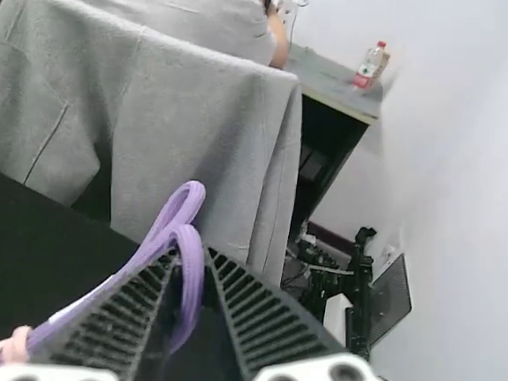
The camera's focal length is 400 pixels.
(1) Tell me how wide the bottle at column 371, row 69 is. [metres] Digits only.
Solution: 0.089
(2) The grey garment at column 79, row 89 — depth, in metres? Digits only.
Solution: 0.630
